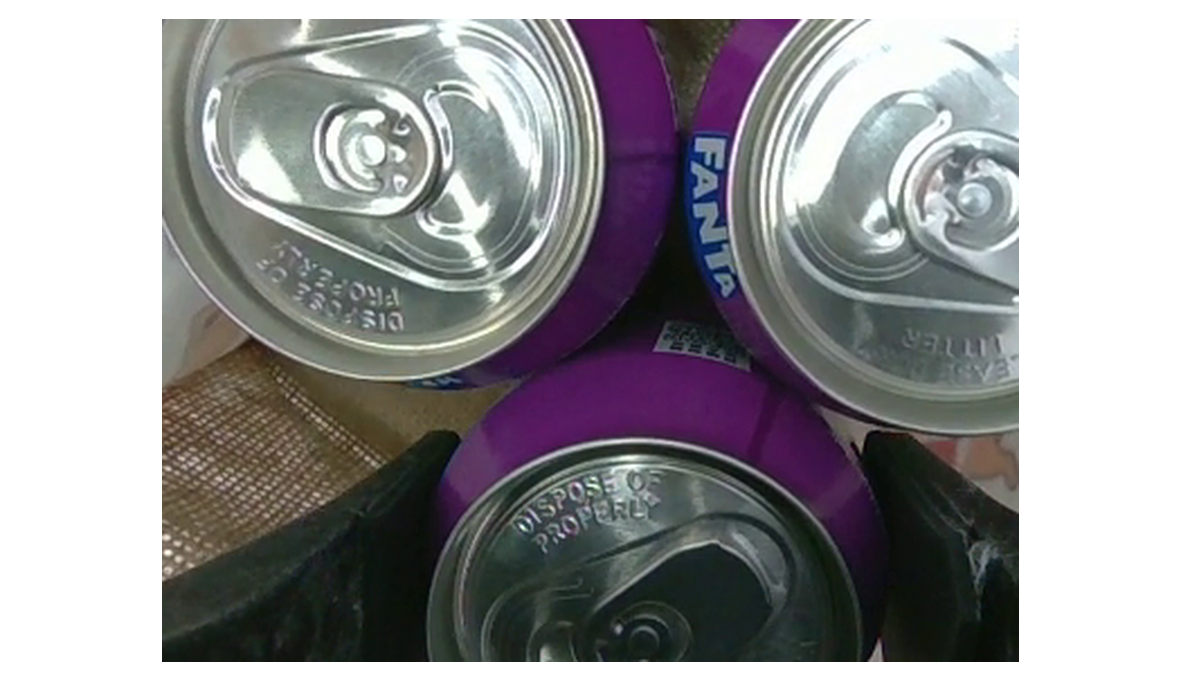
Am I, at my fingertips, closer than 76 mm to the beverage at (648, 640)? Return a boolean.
true
